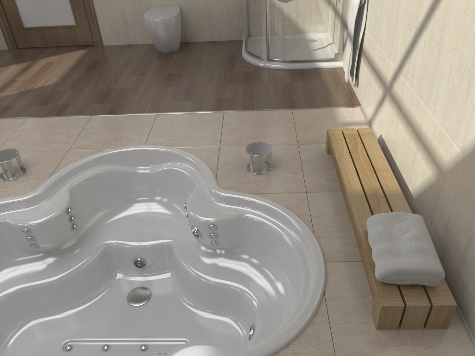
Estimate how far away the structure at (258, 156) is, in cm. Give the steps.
Edge pixels: (258, 141), (258, 174)
Real size ≈ 19.0 cm
Apparent size = 174 - 141 = 33 px
Focal length ≈ 410 px
Distance from the camera = focal length × real size / apparent size = 410 × 19.0 / 33 = 236.1 cm
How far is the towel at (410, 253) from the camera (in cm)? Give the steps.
Edge pixels: (367, 219), (443, 278)
Real size ≈ 37.7 cm
Apparent size = √((443 - 367)² + (278 - 219)²) = 96 px
Distance from the camera = focal length × real size / apparent size = 410 × 37.7 / 96 = 161.0 cm
